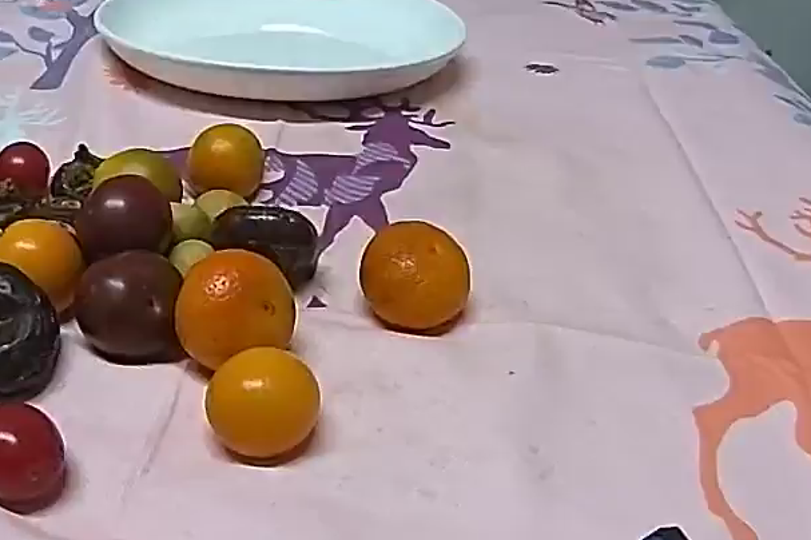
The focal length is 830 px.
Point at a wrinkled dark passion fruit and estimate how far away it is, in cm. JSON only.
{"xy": [3, 322], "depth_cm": 27.6}
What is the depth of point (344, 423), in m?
0.277
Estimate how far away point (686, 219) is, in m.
0.399
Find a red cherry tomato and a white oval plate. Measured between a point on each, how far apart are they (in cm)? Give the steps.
Red cherry tomato: pixel (18, 456), depth ≈ 23.3 cm
White oval plate: pixel (263, 34), depth ≈ 59.0 cm
Gap across the image ≈ 25.4 cm
Depth gap = 59.0 - 23.3 = 35.7 cm
Distance = √(gap across the image² + depth gap²) = √(25.4² + 35.7²) = 43.8 cm
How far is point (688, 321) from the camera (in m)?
0.331
